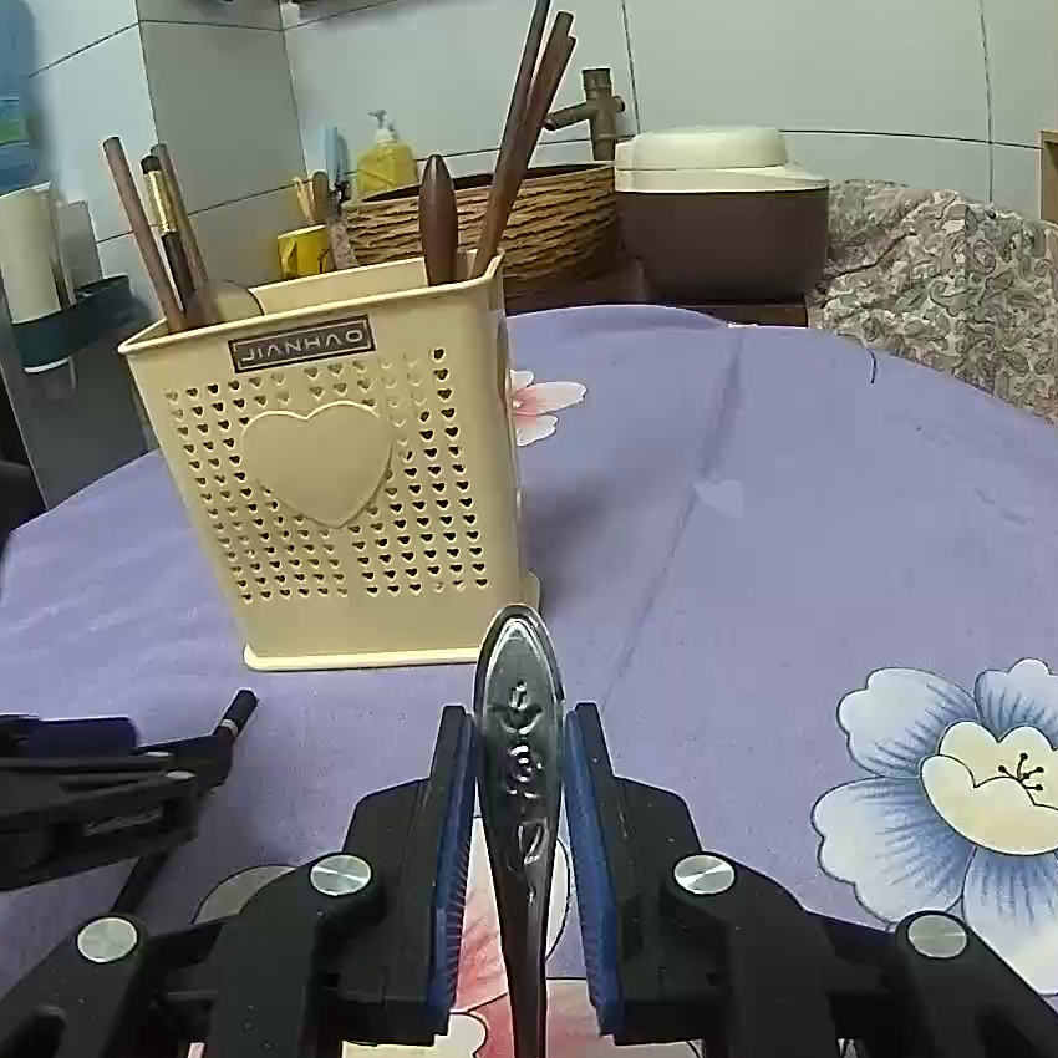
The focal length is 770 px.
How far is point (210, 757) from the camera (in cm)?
25.4
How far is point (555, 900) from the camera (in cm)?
21.3
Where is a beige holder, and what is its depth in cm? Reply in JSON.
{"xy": [332, 436], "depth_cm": 26.6}
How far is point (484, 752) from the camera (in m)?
0.13
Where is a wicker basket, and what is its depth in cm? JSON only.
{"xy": [561, 233], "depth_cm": 85.6}
